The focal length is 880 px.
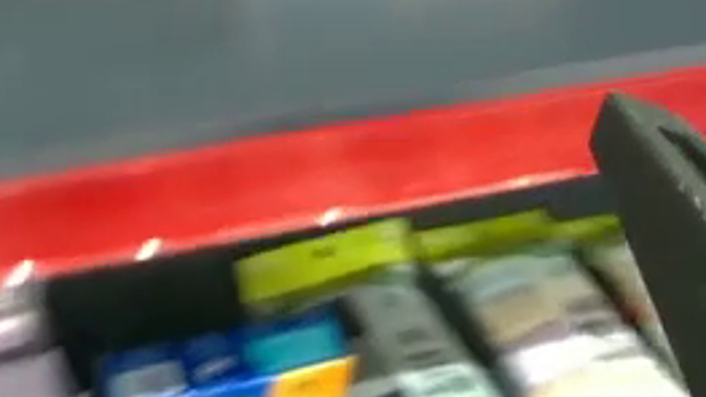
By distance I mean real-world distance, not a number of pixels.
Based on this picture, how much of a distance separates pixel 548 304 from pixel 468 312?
0.221 ft

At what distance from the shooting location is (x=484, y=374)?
77.6 centimetres

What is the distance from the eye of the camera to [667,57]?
404 mm

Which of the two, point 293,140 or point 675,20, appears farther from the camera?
point 675,20

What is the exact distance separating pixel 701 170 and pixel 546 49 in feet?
0.951

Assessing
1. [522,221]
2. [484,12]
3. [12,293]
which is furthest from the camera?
[522,221]

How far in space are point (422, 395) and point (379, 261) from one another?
146 mm

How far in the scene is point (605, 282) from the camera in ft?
2.805

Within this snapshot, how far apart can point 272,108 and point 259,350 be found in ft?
0.941

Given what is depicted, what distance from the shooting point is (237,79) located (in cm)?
36.5

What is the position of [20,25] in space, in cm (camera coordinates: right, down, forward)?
(-15.0, -7.8, 37.8)

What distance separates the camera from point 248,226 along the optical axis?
360 millimetres

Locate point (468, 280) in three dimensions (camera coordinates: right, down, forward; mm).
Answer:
(100, 73, 830)

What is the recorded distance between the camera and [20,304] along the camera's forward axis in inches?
26.18

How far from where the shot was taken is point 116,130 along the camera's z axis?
1.102ft

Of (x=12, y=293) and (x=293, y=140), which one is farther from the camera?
(x=12, y=293)

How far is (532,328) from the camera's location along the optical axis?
790mm

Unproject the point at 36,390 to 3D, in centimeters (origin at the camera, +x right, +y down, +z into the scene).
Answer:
(-22.8, 14.0, 61.4)

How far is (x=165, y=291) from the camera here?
80.2cm

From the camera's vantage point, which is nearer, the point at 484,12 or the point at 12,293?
the point at 484,12

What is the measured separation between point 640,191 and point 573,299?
712 millimetres

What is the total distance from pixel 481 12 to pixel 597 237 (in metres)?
0.517

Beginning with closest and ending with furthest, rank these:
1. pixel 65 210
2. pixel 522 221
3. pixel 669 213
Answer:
1. pixel 669 213
2. pixel 65 210
3. pixel 522 221
